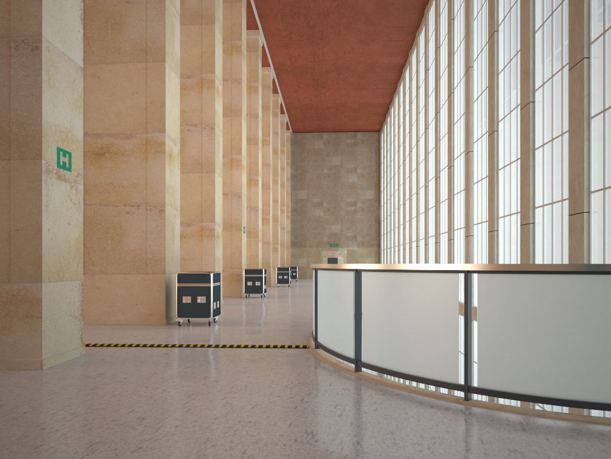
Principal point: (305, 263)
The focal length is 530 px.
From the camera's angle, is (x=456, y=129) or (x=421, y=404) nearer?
(x=421, y=404)

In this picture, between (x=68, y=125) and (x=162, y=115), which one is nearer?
(x=68, y=125)

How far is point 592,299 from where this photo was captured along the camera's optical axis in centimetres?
597

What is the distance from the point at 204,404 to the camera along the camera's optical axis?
666 cm

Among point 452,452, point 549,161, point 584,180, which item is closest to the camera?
point 452,452

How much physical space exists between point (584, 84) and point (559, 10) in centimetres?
298

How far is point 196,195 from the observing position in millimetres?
22112

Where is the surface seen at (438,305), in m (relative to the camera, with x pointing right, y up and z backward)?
(1.78, -0.56, -7.07)

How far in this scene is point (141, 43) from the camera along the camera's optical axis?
15.5 metres

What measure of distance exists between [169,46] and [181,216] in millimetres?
7869

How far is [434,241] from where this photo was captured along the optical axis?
30.3 m

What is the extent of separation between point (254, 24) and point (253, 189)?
1065 cm

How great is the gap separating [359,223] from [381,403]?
56.3 m

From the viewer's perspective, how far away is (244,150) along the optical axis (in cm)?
2939

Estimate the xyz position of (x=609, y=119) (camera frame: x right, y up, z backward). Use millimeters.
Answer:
(6438, 3052, -11181)

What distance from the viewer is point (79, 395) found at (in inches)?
279

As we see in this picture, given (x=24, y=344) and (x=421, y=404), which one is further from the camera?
(x=24, y=344)

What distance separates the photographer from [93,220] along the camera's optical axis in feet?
51.2

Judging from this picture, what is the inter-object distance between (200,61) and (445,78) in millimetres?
12753

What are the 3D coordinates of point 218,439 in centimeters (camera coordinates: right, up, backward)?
(-88, -177, -533)

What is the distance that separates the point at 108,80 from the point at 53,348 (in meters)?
9.46

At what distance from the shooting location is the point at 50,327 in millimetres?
9121

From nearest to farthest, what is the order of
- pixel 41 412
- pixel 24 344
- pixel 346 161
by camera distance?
pixel 41 412 < pixel 24 344 < pixel 346 161
